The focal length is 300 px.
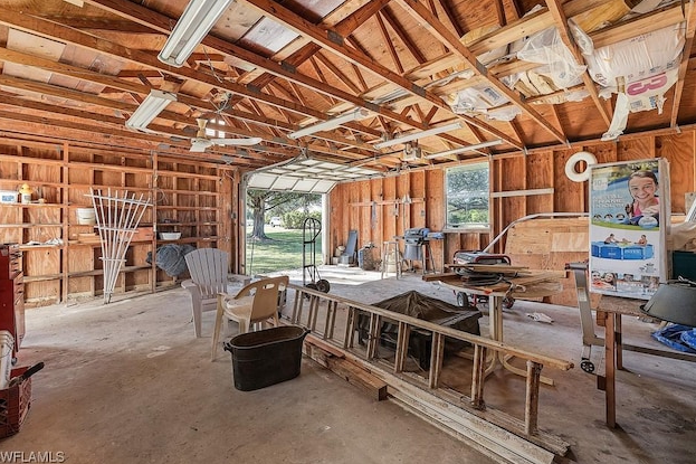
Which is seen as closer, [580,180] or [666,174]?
[666,174]

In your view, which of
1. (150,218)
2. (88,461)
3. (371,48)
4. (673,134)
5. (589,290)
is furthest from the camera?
(150,218)

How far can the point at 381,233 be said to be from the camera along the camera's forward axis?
8964 mm

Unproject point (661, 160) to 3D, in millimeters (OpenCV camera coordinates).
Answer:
(2114, -483, 2055)

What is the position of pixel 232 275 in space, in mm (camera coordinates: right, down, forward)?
(-2796, 1053, 7280)

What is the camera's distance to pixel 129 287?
620 cm

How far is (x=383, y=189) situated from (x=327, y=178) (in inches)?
67.3

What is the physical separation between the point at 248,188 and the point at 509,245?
6363mm

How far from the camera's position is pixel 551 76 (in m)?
2.85

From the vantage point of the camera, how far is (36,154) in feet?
17.4

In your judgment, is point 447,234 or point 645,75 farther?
point 447,234

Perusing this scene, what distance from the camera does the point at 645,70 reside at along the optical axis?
99.6 inches

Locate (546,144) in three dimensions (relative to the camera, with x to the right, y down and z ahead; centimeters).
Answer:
(385, -169, 590)

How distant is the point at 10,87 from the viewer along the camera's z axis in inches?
123

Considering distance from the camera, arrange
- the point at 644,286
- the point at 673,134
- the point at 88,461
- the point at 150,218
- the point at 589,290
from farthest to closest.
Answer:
the point at 150,218 → the point at 673,134 → the point at 589,290 → the point at 644,286 → the point at 88,461

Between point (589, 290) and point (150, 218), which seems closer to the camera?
point (589, 290)

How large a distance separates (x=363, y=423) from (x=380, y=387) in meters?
0.33

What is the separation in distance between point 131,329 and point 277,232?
49.5 ft

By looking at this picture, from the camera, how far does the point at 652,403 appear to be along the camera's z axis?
2290mm

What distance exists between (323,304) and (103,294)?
444 cm

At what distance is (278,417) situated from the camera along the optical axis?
209 centimetres

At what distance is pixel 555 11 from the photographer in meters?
2.02

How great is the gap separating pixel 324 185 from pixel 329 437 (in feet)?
26.9
